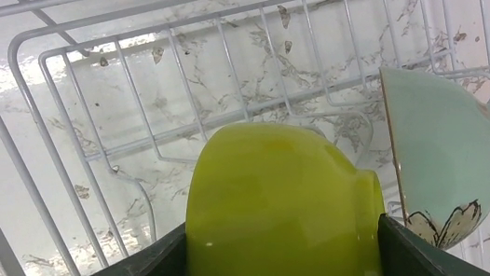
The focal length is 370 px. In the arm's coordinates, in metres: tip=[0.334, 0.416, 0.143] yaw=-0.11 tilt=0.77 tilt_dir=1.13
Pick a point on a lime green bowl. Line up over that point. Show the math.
Lime green bowl: at (282, 213)
Where the gripper would land: (291, 227)
Gap right in the image ~ -0.009 m
Gap up in the image ~ 0.012 m
Image right, in the arm's axes = (cos(yaw), sin(yaw)) = (cos(-0.11), sin(-0.11)) = (0.994, -0.110)
Image up, in the arm's axes = (-sin(yaw), cos(yaw)) = (0.110, 0.994)
Move = gap right * image right + gap up * image up = -0.009 * (0.994, -0.110) + 0.012 * (0.110, 0.994) = (-0.008, 0.013) m
Target = tip + move = (0.334, 0.416) + (-0.008, 0.013) = (0.326, 0.429) m
Length of the move = sqrt((-0.008)**2 + 0.013**2) = 0.015 m
Lined up already (within 0.02 m)? 0.015 < 0.02, so yes
